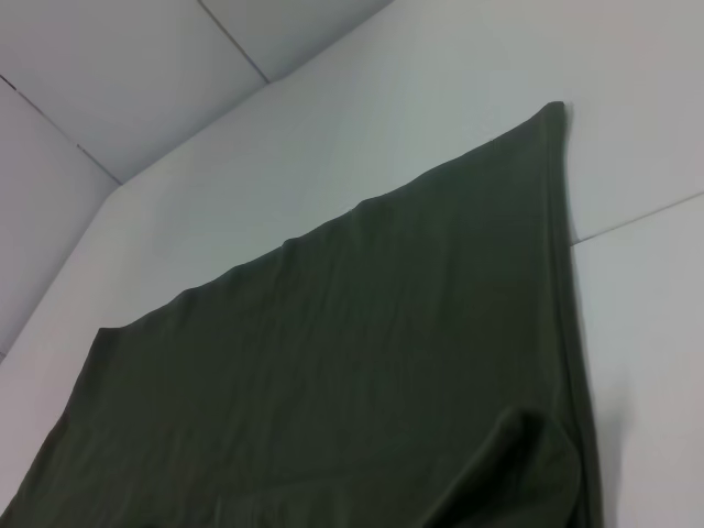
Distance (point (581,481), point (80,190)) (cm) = 109.2
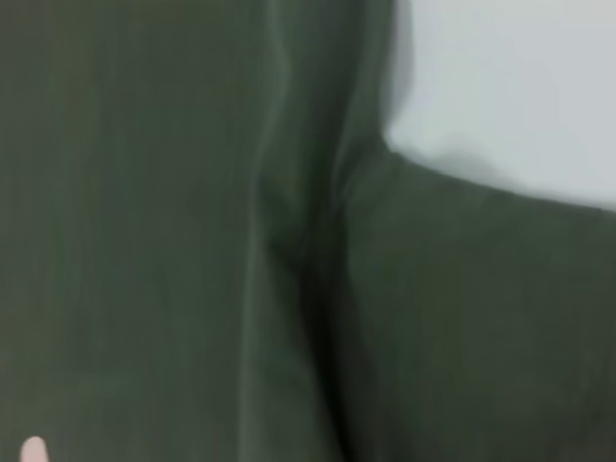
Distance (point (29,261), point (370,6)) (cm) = 16.1
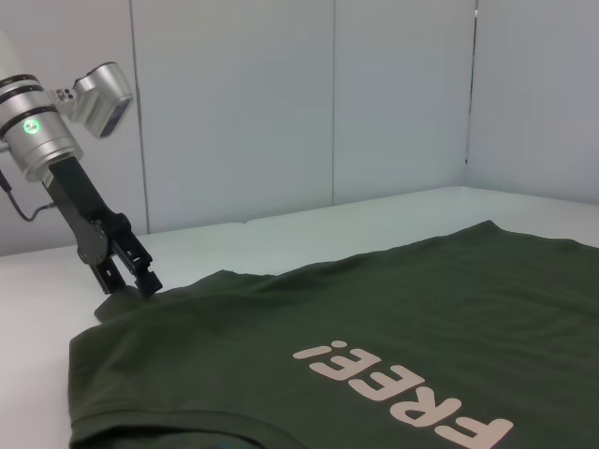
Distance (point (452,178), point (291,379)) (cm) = 102.1
